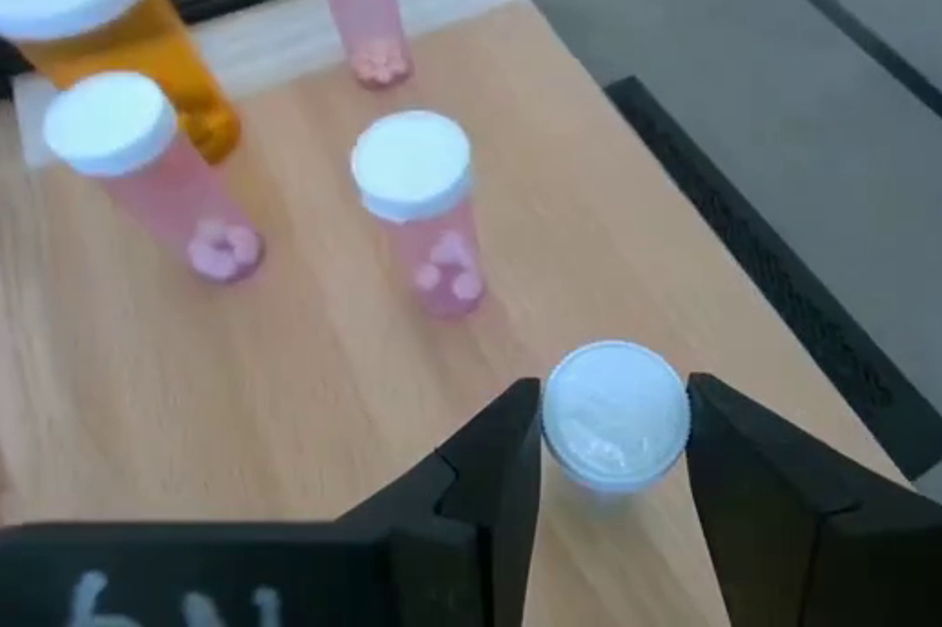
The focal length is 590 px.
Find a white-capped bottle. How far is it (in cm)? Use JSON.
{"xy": [614, 409], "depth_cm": 10.2}
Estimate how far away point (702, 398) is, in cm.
9.5
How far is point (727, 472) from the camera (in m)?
0.082
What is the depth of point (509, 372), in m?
0.171
